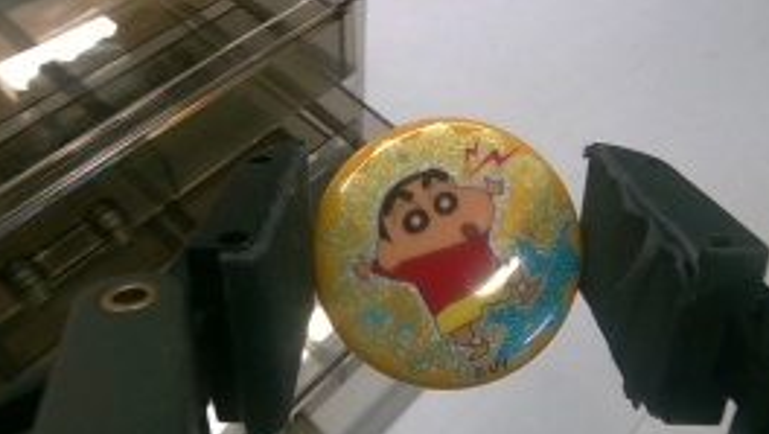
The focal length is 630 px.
1. From where this photo was taken, how far away is the round cartoon sticker? Answer in a sentence.
The round cartoon sticker appears at a camera distance of 9.2 cm.
2. need width of the round cartoon sticker
Answer in a sentence.
The real-world width of the round cartoon sticker is close to 3.9 cm.
